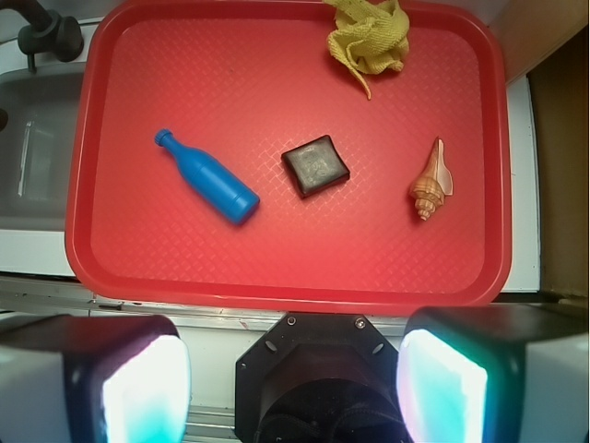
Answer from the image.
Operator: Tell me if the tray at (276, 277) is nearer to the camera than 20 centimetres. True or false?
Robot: false
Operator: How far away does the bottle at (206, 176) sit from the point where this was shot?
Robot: about 29.1 centimetres
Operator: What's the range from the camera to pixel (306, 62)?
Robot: about 32.0 centimetres
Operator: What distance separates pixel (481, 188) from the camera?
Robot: about 30.9 centimetres
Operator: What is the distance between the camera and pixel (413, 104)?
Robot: about 31.6 centimetres
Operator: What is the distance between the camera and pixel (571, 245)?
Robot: about 27.2 centimetres
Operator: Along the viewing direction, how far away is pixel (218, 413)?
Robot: about 30.2 centimetres
